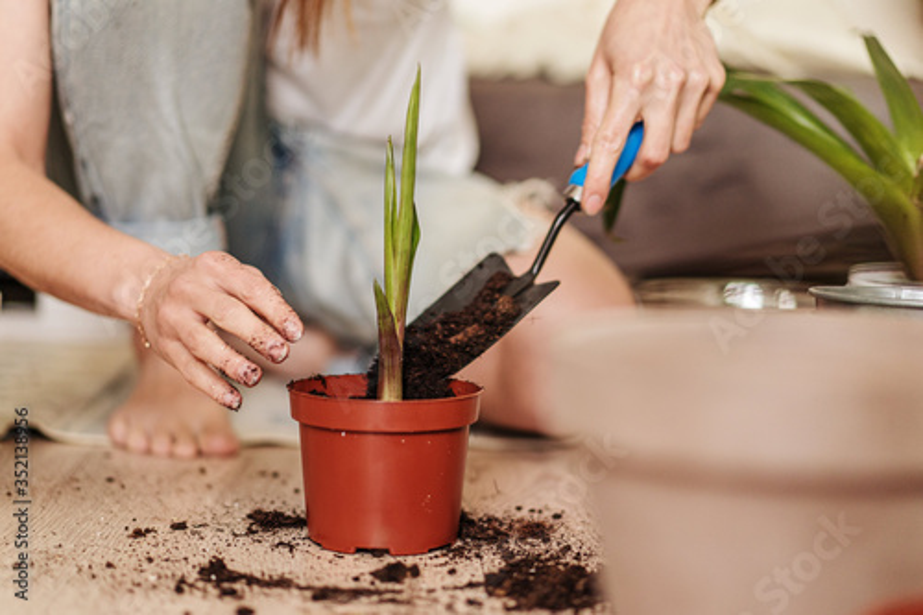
Tell me the distance from the viewpoint to the green plant leaf at <397, 255>.
Options: 4258 mm | 2058 mm | 994 mm
-> 994 mm
I'd like the real length of the pot rim at <379, 409>, please.
Options: 74 mm | 127 mm
-> 127 mm
Could a parallel gripper set to 40 mm close around the green plant leaf at <397, 255>?
Options: No | Yes
-> Yes
Ignore everything else; how wide is the brown plastic pot at <381, 464>?
Options: 74 mm | 139 mm | 260 mm | 40 mm
-> 139 mm
How long is the green plant leaf at <397, 255> in actual size?
Options: 225 mm | 402 mm
-> 225 mm
